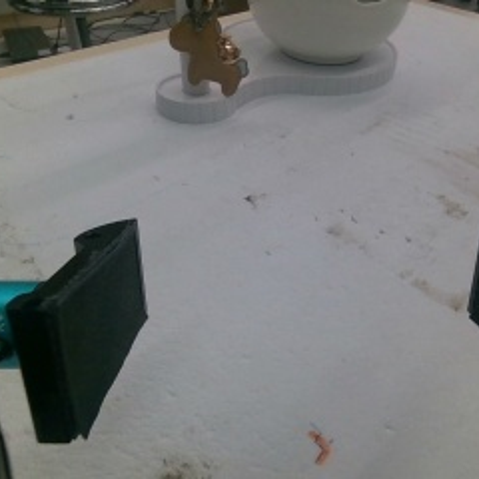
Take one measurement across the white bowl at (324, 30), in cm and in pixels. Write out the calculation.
True size ≈ 10.0 cm
Opposite edges: (264, 31), (390, 31)
Size in pixels = 390 - 264 = 126 px
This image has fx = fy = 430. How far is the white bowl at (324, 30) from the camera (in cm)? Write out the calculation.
Distance = focal length * true size / size in pixels = 430 * 10.0 / 126 = 34.1 cm
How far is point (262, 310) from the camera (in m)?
0.189
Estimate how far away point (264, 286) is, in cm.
20.0
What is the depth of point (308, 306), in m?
0.192
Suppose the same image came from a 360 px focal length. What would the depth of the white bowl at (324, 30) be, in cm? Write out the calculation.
Distance = focal length * true size / size in pixels = 360 * 10.0 / 126 = 28.6 cm
